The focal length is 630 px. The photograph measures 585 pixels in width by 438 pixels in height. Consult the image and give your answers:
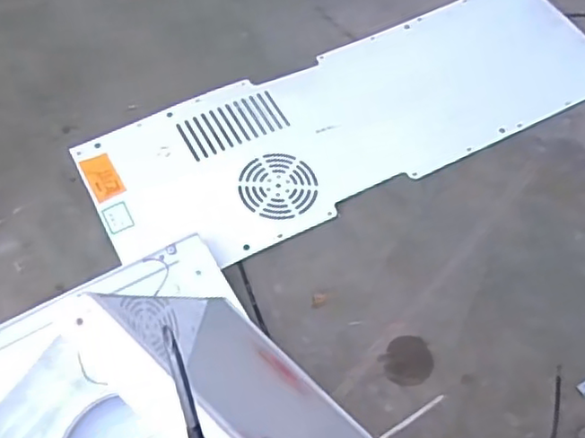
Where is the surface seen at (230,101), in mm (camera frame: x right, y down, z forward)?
(-96, -181, 985)

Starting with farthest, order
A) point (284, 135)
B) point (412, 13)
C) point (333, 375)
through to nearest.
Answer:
point (412, 13) > point (284, 135) > point (333, 375)

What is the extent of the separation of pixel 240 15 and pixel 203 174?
327 millimetres

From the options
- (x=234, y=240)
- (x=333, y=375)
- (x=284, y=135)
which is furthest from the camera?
(x=284, y=135)

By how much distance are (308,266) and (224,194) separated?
0.159 metres

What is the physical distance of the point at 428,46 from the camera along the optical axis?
3.497 ft

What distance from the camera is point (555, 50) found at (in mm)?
1039

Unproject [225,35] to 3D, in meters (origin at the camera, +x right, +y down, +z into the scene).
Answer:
(-0.111, -0.305, 1.059)

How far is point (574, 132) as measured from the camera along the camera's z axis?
96.0 centimetres

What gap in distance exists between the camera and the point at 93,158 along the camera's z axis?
0.931 metres

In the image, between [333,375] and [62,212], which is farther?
[62,212]

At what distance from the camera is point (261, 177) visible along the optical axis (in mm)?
921

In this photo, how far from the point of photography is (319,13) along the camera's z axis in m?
1.112

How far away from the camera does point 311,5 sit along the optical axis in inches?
43.79

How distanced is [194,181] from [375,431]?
0.420 meters

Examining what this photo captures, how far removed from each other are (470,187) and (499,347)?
0.811 ft

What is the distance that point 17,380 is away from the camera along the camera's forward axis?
2.410 feet

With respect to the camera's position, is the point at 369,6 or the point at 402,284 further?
the point at 369,6

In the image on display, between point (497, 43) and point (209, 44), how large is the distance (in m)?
0.476

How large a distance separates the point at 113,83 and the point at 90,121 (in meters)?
0.072

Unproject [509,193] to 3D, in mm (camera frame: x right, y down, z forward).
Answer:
(314, -37, 914)

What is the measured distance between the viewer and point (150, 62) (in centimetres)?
101.2

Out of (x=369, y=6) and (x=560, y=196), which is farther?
(x=369, y=6)
